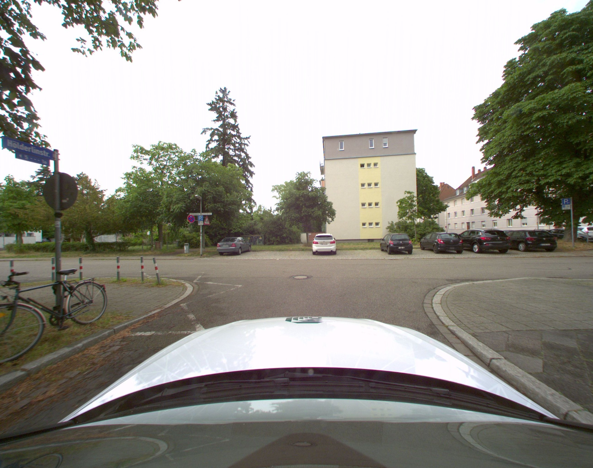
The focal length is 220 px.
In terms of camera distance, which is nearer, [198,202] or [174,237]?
[198,202]

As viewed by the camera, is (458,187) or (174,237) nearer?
(174,237)

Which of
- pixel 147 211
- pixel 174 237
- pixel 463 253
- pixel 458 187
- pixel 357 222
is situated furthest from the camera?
pixel 458 187

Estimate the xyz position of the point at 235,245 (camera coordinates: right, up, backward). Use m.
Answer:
(-5.03, -0.94, -17.12)

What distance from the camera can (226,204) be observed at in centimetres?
1856

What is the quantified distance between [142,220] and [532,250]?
98.3ft

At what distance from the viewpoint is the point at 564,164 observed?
14.1 m

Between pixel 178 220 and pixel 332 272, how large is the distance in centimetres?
1512

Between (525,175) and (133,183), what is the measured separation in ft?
115

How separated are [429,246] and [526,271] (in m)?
9.32

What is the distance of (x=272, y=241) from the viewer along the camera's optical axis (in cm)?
2896

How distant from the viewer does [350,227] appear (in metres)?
31.4

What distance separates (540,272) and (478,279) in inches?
119

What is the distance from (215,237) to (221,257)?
14772mm

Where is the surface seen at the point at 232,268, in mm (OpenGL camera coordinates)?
(-2960, -1551, -9627)

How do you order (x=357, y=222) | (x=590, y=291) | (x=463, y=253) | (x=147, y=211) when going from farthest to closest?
(x=357, y=222)
(x=147, y=211)
(x=463, y=253)
(x=590, y=291)

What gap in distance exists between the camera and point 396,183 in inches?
1204

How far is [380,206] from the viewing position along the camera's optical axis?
3088 centimetres

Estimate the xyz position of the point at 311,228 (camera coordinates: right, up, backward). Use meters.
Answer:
(3.70, 1.30, -74.88)

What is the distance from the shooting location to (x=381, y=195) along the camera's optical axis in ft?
101

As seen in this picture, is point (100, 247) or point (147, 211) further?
point (100, 247)

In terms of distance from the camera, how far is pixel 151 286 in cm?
641

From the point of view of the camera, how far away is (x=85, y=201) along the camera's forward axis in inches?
771
